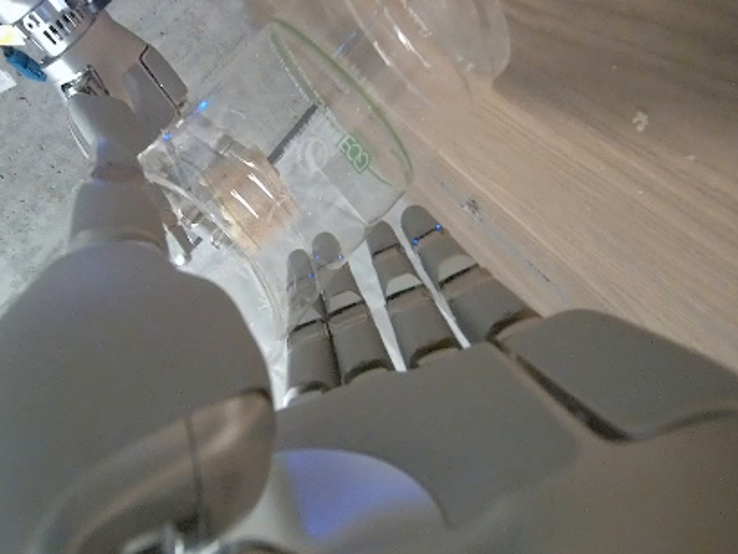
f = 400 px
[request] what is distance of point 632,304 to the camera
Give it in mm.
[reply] About 285 mm from the camera.
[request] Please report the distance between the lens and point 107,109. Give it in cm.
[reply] Around 24 cm.
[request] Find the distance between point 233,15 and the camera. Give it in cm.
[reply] Estimated at 77 cm.
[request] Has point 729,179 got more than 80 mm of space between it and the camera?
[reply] Yes
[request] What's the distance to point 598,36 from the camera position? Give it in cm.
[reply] Point 598,36 sits about 15 cm away.
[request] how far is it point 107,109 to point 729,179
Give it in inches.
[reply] I get 12 in.
